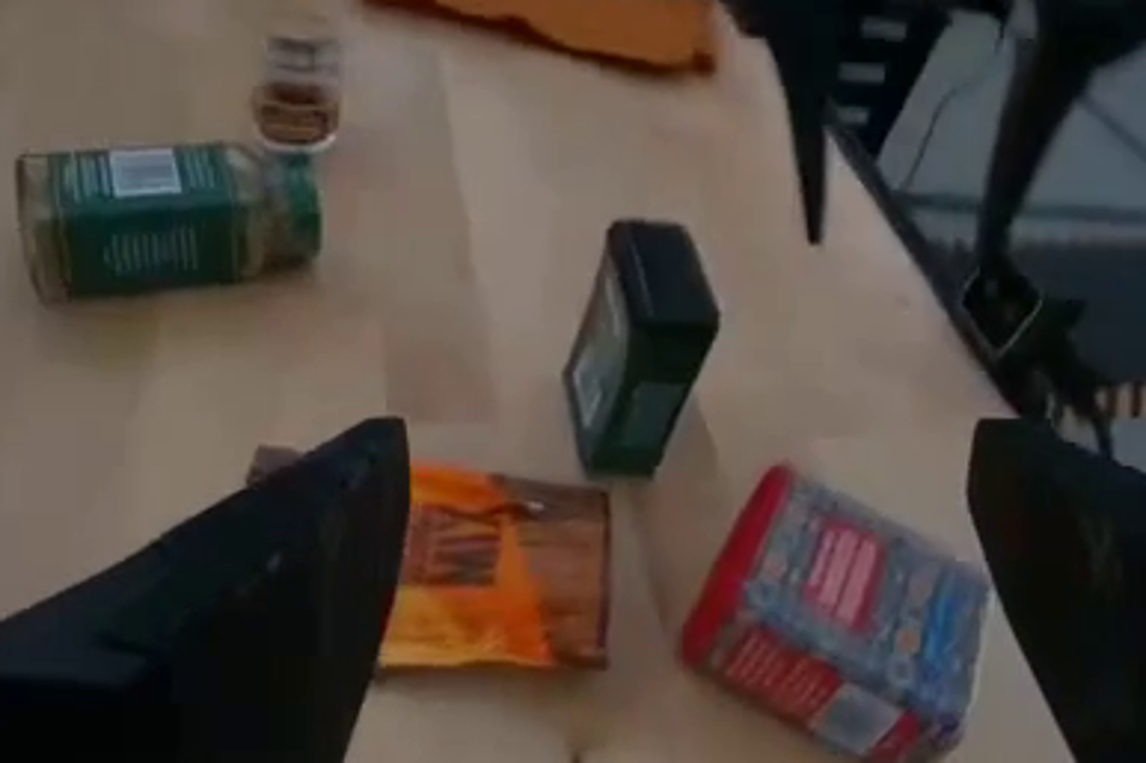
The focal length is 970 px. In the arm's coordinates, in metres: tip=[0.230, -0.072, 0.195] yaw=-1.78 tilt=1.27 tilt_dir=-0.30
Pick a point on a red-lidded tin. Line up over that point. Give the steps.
Red-lidded tin: pixel (832, 627)
Where the gripper would land: below the image
Error right in the image ≈ 0.098 m
Error up in the image ≈ 0.090 m
Image right, in the arm's axes = (cos(yaw), sin(yaw)) = (cos(-1.78), sin(-1.78)) = (-0.208, -0.978)
Image up, in the arm's axes = (-sin(yaw), cos(yaw)) = (0.978, -0.208)
Move = error right * image right + error up * image up = 0.098 * (-0.208, -0.978) + 0.090 * (0.978, -0.208) = (0.068, -0.115) m
Target = tip + move = (0.230, -0.072) + (0.068, -0.115) = (0.298, -0.187) m
Distance to move = sqrt(0.068^2 + (-0.115)^2) = 0.134 m
Lined up to begin with (within 0.02 m)? 0.134 >= 0.02, so no
